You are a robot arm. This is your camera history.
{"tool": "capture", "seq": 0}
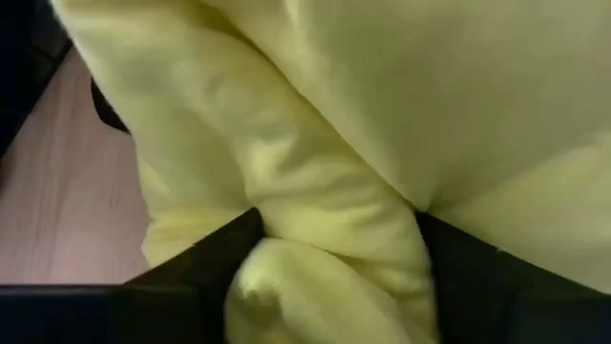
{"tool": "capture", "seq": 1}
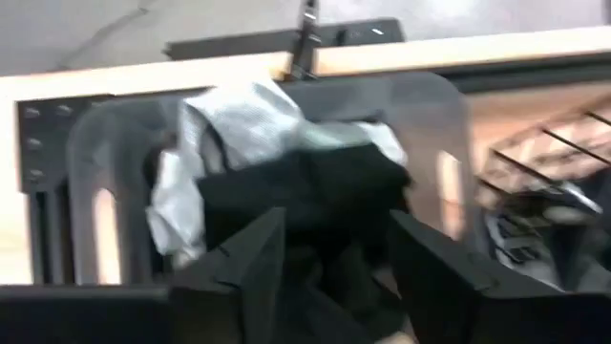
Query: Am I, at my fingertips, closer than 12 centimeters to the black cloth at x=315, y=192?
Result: yes
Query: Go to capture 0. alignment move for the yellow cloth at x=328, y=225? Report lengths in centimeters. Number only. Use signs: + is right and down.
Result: -0.4, -1.4
